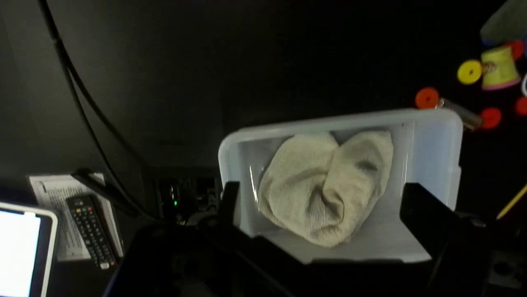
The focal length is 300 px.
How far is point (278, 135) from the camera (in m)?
0.47
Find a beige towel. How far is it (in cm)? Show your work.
Location: (300, 181)
Endpoints: (277, 150), (377, 201)
Apparent span = √((377 - 277)² + (201 - 150)²) = 112 px
Real span ≈ 21.2 cm
Distance = focal length × real span / apparent span = 300 × 21.2 / 112 = 56.8 cm
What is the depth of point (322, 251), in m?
0.58
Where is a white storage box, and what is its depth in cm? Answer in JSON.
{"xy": [434, 144], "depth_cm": 47.9}
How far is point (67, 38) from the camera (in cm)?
46.5
